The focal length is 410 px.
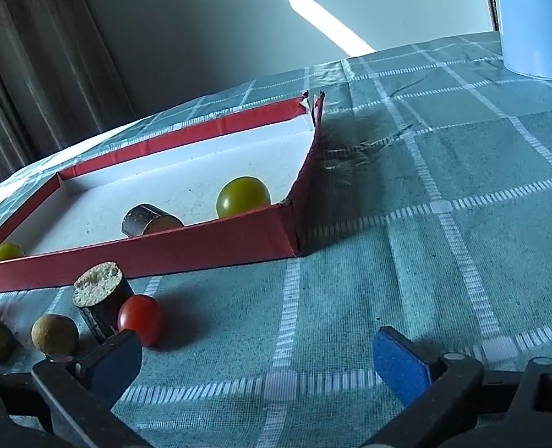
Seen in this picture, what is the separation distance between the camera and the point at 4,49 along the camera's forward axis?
91.3 cm

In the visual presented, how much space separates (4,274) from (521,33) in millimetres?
559

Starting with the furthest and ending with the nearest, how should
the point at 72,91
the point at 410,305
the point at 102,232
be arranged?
the point at 72,91
the point at 102,232
the point at 410,305

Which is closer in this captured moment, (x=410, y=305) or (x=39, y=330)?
(x=410, y=305)

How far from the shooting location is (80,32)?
121.3 centimetres

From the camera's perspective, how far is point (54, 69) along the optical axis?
1139mm

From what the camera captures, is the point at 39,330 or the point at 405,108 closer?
the point at 39,330

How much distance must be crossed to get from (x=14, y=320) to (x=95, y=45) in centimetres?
128.8

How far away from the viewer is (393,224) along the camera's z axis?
0.741ft

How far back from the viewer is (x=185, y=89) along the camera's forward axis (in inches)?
51.30

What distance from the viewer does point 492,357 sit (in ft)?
0.445

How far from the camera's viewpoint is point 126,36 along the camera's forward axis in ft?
4.072

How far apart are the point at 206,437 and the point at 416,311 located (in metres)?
0.102

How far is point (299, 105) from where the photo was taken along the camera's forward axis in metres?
0.368

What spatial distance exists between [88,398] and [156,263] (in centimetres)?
17.9

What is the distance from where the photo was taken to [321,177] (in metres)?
0.298

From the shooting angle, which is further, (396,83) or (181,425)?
(396,83)

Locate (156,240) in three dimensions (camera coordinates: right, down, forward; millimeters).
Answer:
(-69, 9, 233)

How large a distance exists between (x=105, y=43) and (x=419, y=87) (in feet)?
4.109

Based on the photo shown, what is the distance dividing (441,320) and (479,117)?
8.77 inches

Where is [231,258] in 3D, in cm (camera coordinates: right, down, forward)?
(-2.5, 2.0, 23.6)

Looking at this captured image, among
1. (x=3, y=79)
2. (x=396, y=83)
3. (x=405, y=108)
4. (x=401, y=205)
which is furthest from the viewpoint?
(x=3, y=79)

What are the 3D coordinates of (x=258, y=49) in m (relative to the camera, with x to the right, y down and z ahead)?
(-0.047, -0.521, 1.150)
